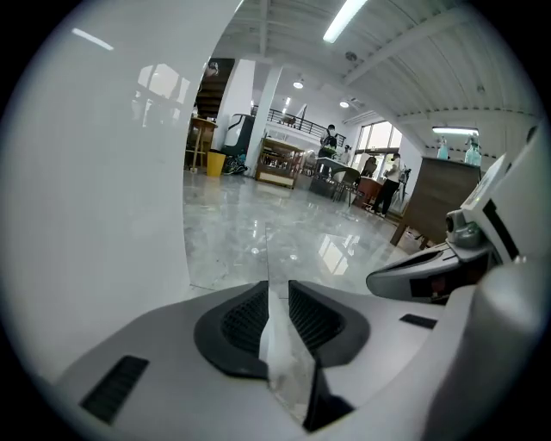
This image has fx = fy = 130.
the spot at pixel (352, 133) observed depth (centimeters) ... 618
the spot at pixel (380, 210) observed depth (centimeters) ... 259
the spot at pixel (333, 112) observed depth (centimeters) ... 600
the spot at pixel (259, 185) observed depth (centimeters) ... 159
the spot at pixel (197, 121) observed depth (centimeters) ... 129
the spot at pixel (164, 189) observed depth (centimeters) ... 12
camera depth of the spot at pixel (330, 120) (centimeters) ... 619
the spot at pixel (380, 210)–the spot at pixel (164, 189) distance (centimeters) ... 362
